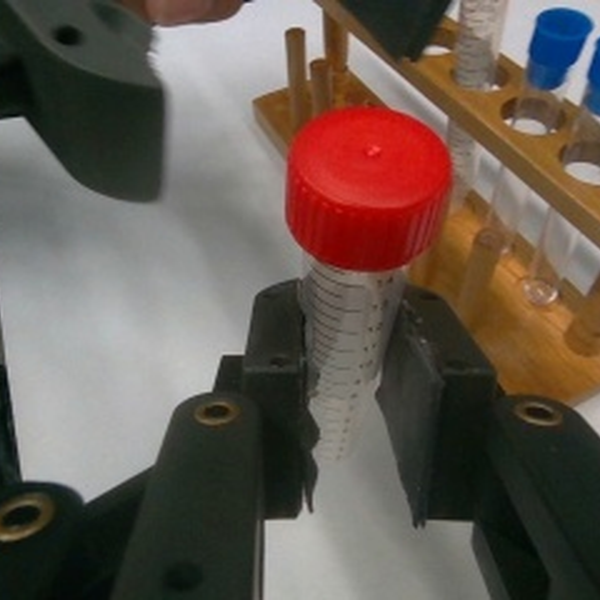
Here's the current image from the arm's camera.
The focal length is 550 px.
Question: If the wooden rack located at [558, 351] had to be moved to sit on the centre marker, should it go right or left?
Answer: left

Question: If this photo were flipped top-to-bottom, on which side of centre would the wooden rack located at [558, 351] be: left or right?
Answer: right

